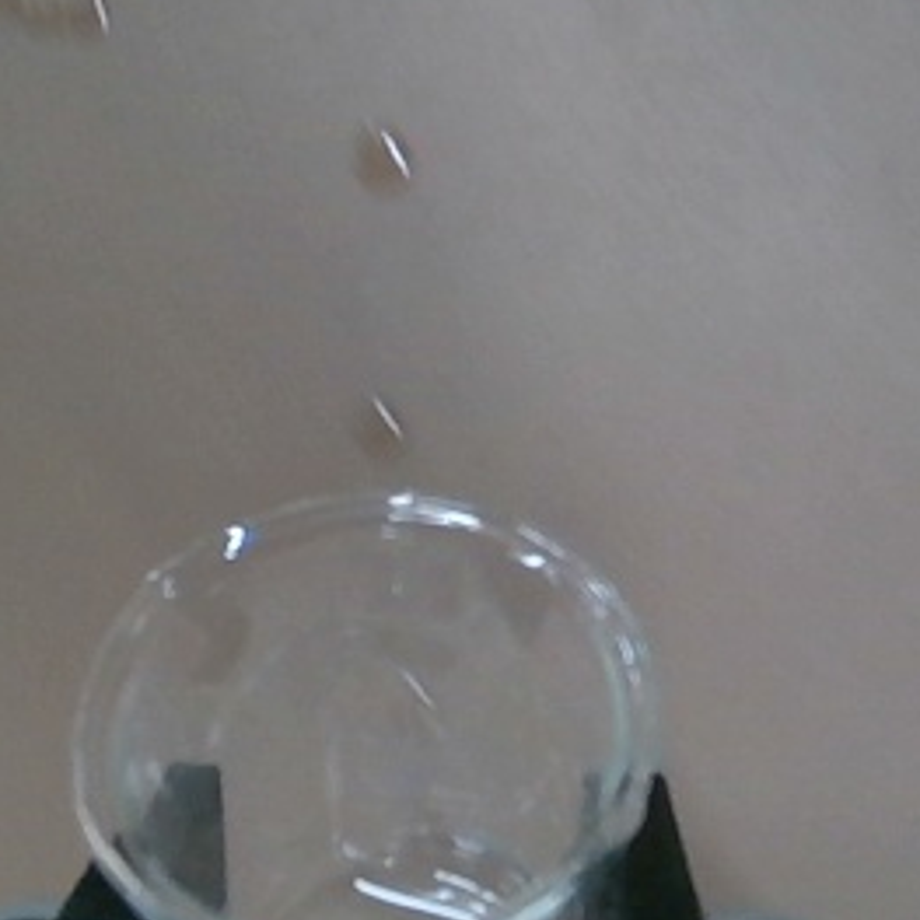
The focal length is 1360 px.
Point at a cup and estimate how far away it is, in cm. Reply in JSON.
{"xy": [365, 739], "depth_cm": 18.4}
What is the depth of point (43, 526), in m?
0.27
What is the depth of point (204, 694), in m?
0.18
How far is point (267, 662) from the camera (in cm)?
18.5
